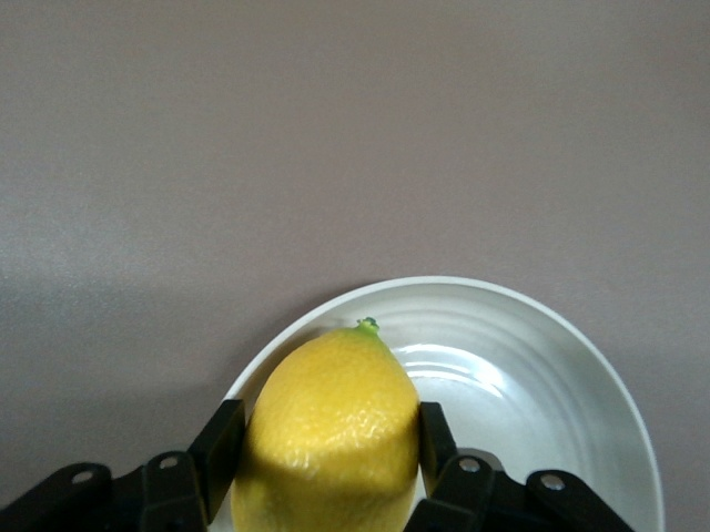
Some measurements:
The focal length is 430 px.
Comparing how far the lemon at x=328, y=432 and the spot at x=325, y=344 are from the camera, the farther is the spot at x=325, y=344.
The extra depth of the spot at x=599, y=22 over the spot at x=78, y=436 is 6 cm.
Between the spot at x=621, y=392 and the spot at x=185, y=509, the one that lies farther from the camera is the spot at x=621, y=392.
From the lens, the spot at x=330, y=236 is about 20 cm away.
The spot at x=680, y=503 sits 21 cm from the camera.
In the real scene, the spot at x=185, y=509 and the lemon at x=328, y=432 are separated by 5 cm, point to point.
